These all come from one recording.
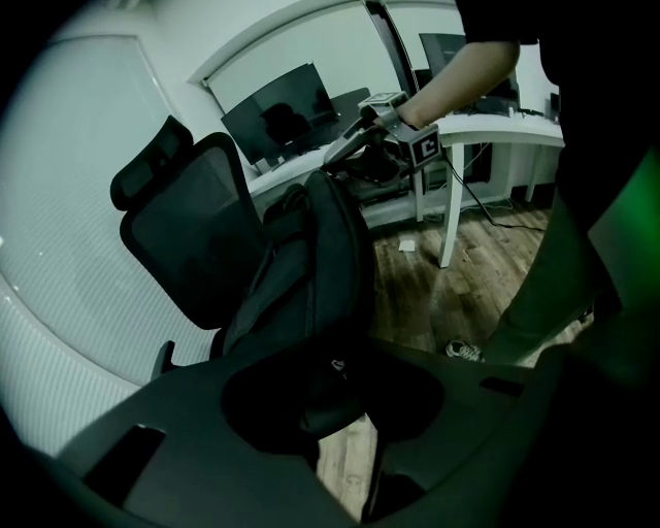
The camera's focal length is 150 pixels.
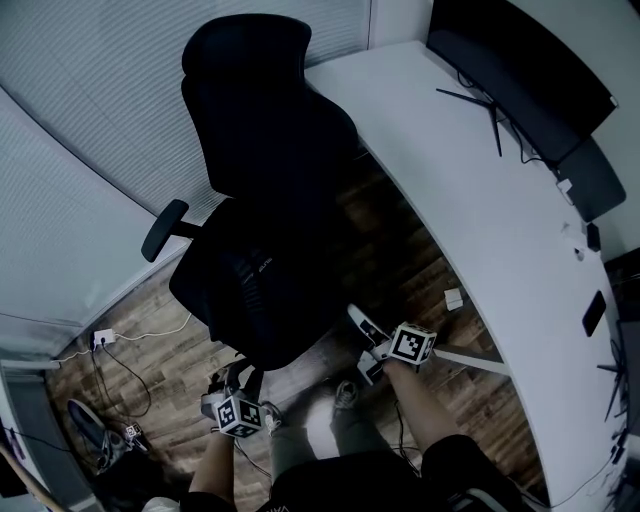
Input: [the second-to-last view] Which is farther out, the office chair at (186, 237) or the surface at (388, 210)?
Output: The surface at (388, 210).
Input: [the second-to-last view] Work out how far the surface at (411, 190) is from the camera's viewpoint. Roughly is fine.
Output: 148 cm.
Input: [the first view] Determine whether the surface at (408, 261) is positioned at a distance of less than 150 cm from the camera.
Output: Yes.
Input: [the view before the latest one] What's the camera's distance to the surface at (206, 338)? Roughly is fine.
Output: 63 cm.
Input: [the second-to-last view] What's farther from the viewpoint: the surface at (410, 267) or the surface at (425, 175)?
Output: The surface at (425, 175).
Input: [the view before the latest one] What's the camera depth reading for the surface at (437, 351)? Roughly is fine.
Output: 61 cm.
